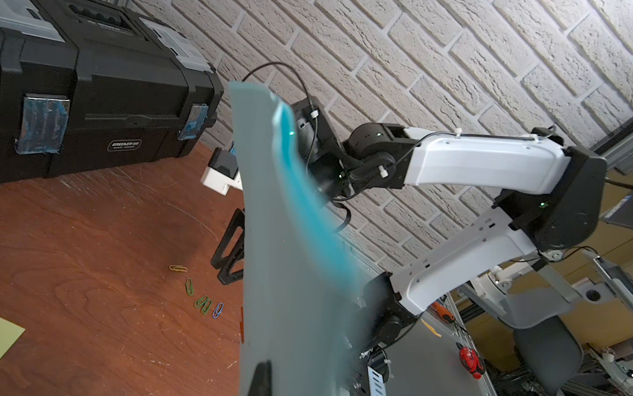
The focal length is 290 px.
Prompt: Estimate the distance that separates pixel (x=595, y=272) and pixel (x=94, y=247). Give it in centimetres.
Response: Approximately 101.8 centimetres.

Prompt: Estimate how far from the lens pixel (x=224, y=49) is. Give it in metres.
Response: Its depth is about 0.640 metres.

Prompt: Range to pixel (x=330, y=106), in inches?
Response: About 26.9 inches from the camera.

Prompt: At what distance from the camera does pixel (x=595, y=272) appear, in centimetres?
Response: Approximately 76.9 centimetres.

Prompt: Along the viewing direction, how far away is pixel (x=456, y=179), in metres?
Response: Depth: 0.396 metres.

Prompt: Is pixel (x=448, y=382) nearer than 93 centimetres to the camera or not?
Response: Yes.

